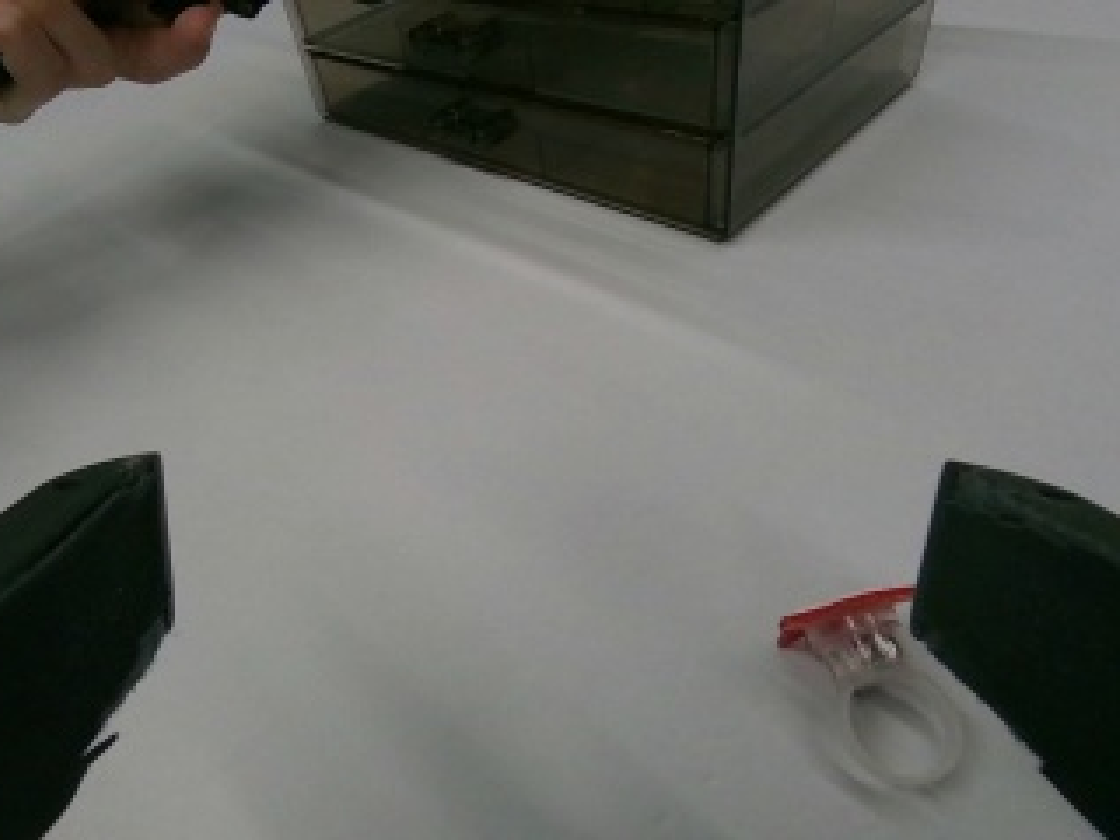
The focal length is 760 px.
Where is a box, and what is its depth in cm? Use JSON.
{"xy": [663, 106], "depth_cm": 23.4}
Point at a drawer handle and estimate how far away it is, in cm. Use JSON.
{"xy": [477, 124], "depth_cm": 30.2}
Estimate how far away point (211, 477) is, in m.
0.22
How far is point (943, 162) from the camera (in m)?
0.26
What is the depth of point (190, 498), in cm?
21.4
